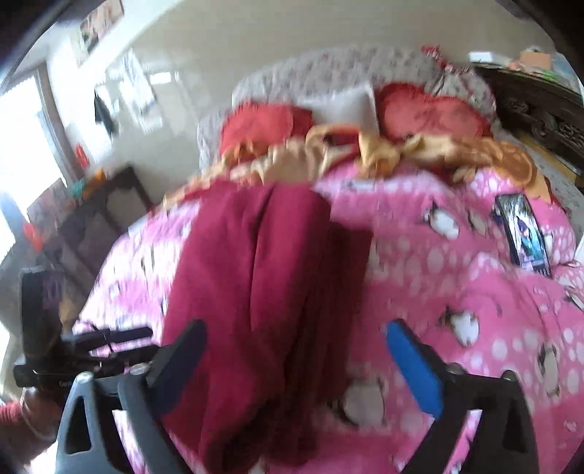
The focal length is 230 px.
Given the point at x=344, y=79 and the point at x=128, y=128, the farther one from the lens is the point at x=128, y=128.
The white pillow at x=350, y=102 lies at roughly 59.4 cm from the camera.
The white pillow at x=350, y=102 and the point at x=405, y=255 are 64.8 cm apart.
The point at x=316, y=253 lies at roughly 17.8 cm from the camera.
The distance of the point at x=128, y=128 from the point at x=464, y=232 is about 198.9 cm.
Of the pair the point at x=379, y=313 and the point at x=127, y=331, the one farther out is the point at x=127, y=331.
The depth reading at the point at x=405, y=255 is 20.8 cm.
